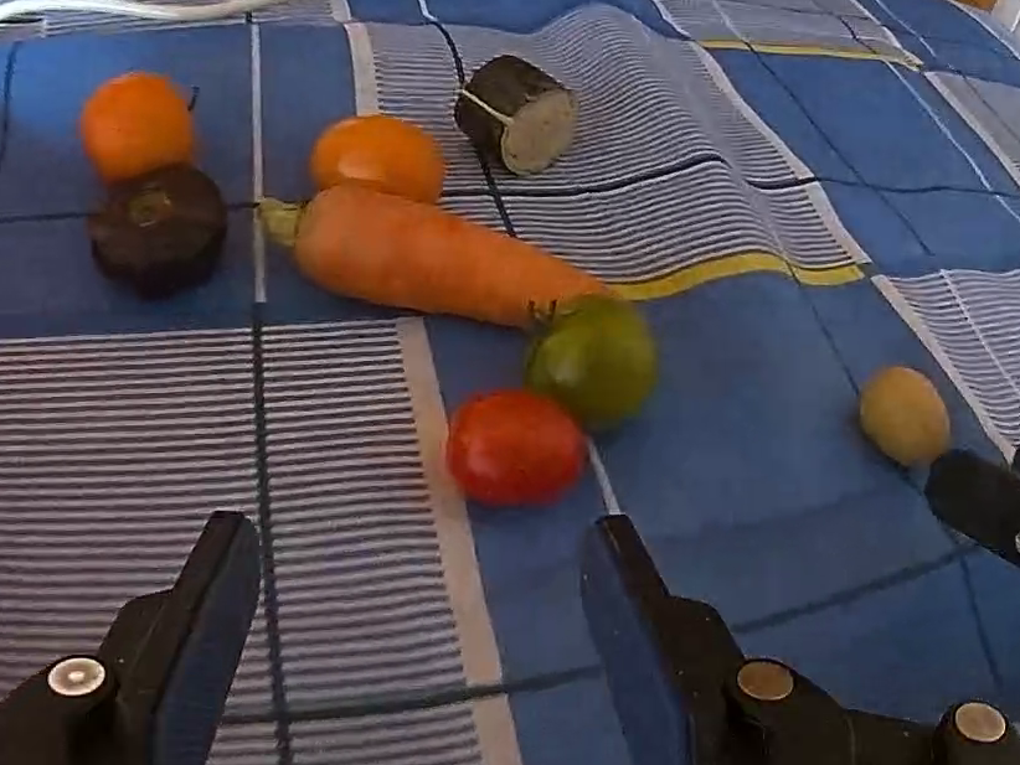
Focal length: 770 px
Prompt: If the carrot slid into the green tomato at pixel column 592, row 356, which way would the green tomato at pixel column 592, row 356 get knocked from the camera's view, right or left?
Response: Right.

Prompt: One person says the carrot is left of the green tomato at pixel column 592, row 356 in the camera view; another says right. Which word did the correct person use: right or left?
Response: Left.

